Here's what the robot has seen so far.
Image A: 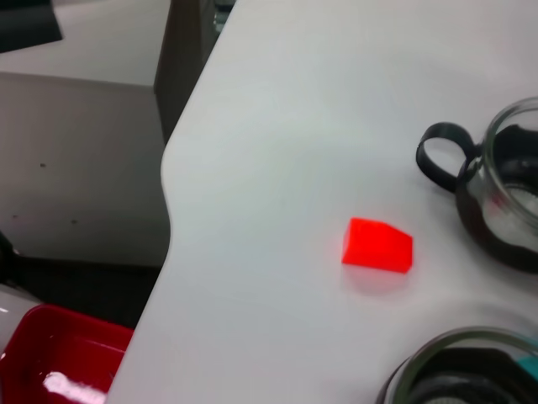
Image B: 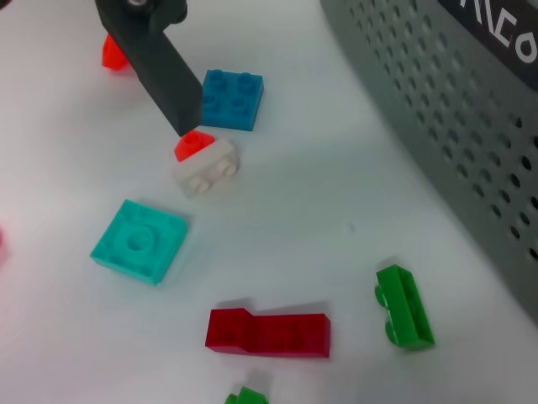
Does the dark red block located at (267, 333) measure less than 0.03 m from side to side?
Yes.
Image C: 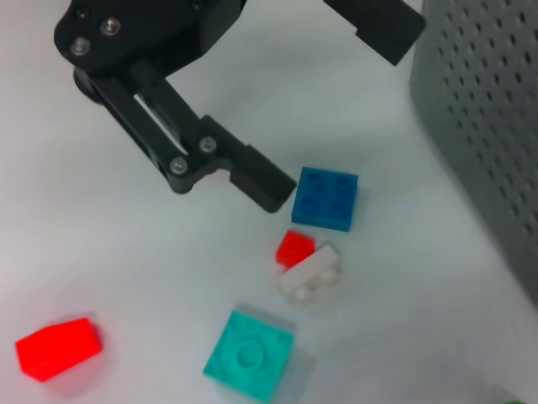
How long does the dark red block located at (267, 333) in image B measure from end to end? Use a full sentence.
Based on the photo, the length of the dark red block located at (267, 333) in image B is estimated at 0.05 m.
